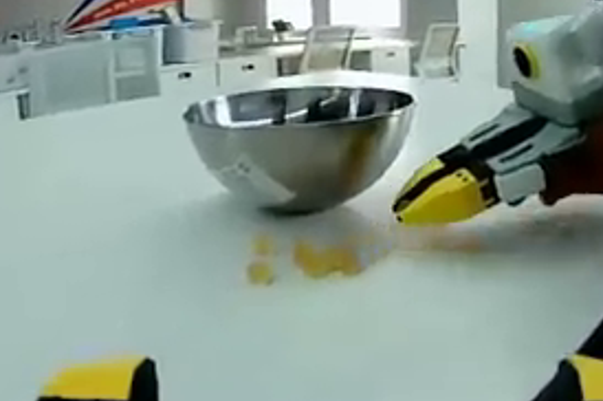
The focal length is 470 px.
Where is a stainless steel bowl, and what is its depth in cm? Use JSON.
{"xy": [291, 146], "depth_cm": 31.6}
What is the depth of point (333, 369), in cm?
20.3
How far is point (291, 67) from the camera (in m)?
3.237
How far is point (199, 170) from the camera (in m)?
0.522
